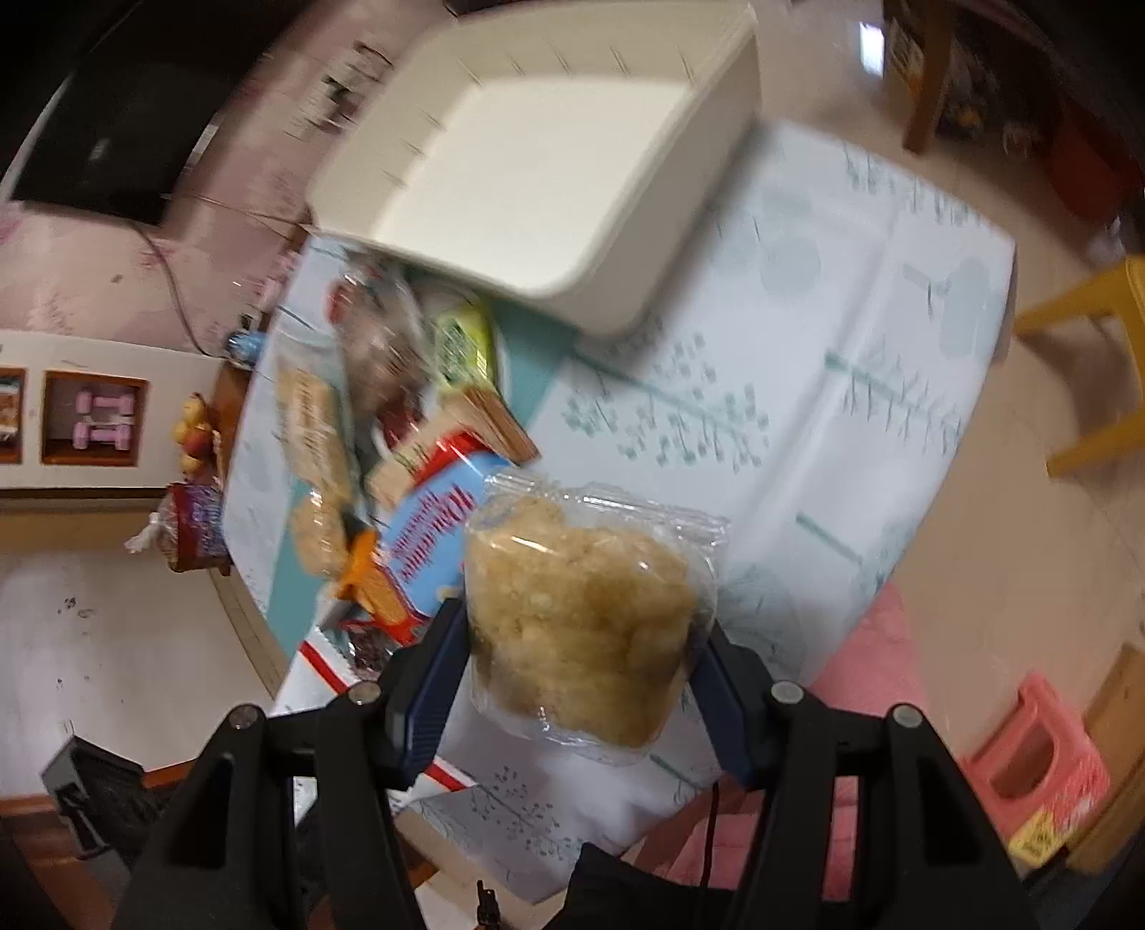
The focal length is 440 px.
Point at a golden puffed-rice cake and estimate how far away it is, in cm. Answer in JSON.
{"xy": [580, 616], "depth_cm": 9.6}
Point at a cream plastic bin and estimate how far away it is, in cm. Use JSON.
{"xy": [544, 165], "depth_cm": 26.0}
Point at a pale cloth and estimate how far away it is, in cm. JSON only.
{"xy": [824, 358], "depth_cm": 19.2}
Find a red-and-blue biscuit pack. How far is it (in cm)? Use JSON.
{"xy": [430, 544], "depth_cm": 24.3}
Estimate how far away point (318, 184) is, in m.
0.264
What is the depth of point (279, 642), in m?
0.426
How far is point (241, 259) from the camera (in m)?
0.906
